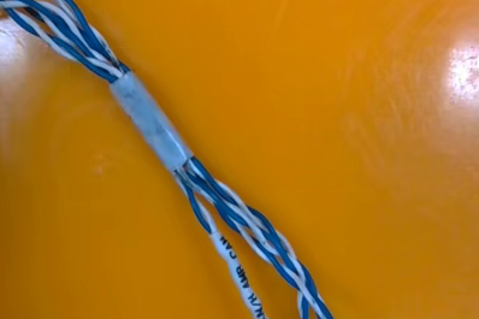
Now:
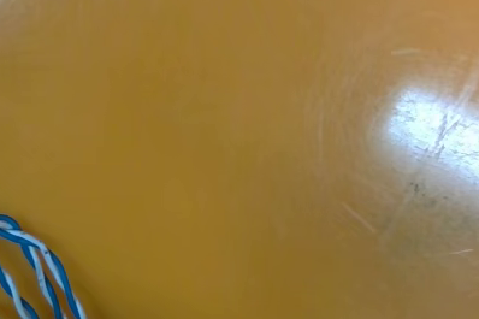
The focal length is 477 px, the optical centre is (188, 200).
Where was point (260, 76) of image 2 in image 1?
[456, 162]
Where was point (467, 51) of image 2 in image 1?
out of view
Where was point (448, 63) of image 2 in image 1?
out of view
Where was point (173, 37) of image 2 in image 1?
[372, 159]
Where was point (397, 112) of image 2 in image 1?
out of view
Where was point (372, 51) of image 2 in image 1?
out of view
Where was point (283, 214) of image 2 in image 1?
out of view
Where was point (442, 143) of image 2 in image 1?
out of view
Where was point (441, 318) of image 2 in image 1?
out of view
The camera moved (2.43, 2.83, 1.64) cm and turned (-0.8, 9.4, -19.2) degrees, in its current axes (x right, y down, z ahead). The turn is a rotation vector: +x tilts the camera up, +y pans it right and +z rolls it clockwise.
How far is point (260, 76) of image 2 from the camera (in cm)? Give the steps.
Same point in image 1: (456, 162)
Lens distortion: small
Corrected for the turn = (456, 162) rotated by (0.8, -9.4, 19.2) degrees = (361, 230)
Parallax in y = 230 - 76 = 154 px
Pixels from centre = 230 - 200 = 30 px
Depth = (focal length × move down - pixels from centre × move ahead) / parallax = (477 × 2.83 - 30 × 1.64) / 154 = (1349.91 - 49.2) / 154 = 1300.71 / 154 = 8.4 cm
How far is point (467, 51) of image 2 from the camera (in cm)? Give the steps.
Same point in image 1: out of view, so can't triangulate
Estimated depth ≈ 8.5 cm
